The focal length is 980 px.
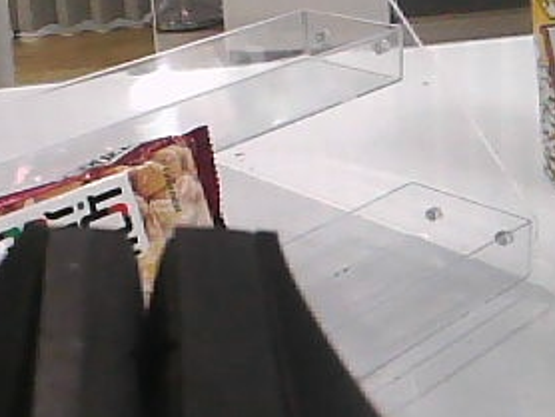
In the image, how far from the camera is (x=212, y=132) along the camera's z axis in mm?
469

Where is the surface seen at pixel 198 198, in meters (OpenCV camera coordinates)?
(-0.033, -0.004, 0.415)

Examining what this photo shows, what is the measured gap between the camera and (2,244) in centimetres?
35.6

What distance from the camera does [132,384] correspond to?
0.092 meters

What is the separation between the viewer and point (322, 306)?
53.3 centimetres

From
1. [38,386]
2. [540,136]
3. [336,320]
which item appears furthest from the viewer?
[540,136]

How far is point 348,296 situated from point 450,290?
2.08 inches

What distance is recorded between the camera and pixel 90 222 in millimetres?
379

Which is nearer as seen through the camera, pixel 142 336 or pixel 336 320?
pixel 142 336

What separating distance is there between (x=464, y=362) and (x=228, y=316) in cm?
40.2

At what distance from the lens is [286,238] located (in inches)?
23.87

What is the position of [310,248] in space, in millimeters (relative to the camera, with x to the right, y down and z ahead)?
(19, 23, 591)

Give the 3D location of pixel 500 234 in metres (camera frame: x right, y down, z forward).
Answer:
(0.125, 0.013, 0.587)

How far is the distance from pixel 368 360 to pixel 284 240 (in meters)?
0.133

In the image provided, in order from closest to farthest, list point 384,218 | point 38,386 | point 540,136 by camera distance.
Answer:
point 38,386 → point 384,218 → point 540,136

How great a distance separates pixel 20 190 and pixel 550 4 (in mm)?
352

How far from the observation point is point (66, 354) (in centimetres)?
9.3

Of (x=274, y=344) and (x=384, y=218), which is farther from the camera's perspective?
(x=384, y=218)

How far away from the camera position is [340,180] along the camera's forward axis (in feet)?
2.228

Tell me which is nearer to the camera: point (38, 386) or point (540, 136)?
point (38, 386)

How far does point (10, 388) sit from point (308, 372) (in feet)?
0.088

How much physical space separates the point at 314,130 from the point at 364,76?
22.5 centimetres

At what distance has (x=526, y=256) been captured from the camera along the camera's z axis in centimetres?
56.8
